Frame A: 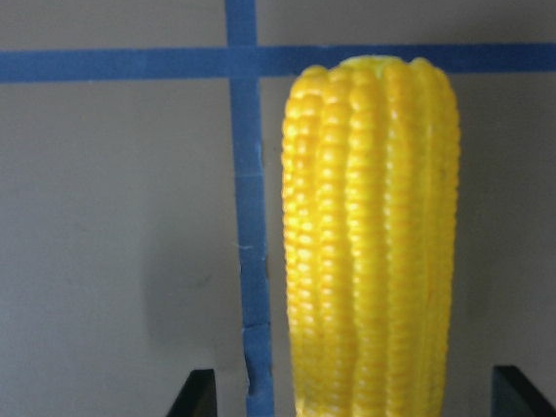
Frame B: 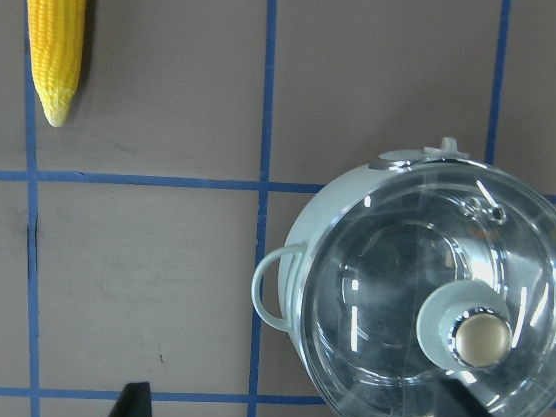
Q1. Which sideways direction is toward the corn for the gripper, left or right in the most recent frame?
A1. left

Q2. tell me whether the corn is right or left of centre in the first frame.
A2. right

